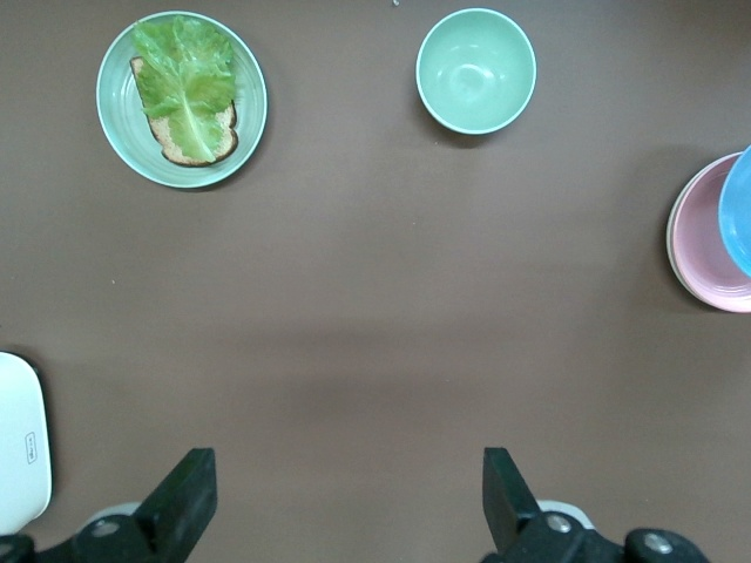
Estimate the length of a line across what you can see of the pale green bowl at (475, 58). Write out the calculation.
Physical size ≈ 13.4 cm
Opposite edges: (417, 71), (535, 71)
Apparent size = 535 - 417 = 118 px
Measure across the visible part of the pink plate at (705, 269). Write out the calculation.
Physical size ≈ 16.6 cm
Opposite edges: (700, 172), (713, 305)
Apparent size = sqrt((713 - 700)^2 + (305 - 172)^2) = 134 px
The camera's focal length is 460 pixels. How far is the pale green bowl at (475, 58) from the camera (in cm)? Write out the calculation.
Distance = focal length * physical size / apparent size = 460 * 13.4 / 118 = 52.2 cm
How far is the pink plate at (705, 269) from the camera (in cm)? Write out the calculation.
Distance = focal length * physical size / apparent size = 460 * 16.6 / 134 = 57.0 cm
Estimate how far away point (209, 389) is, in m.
0.599
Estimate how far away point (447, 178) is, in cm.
56.6
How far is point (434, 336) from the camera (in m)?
0.591
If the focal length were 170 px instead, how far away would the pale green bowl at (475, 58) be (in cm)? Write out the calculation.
Distance = focal length * physical size / apparent size = 170 * 13.4 / 118 = 19.3 cm
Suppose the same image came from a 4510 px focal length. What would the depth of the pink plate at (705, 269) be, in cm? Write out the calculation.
Distance = focal length * physical size / apparent size = 4510 * 16.6 / 134 = 558.7 cm
